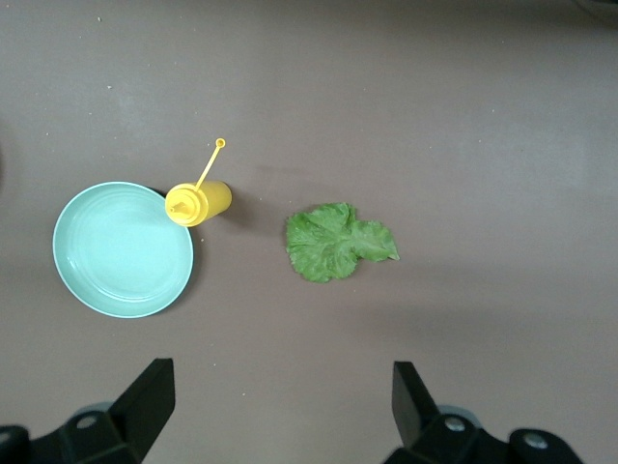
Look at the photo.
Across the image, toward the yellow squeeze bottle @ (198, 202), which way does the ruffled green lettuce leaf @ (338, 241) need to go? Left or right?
left
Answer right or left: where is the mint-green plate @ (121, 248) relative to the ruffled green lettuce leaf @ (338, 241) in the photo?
left
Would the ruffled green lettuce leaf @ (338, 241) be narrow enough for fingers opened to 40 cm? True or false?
True.
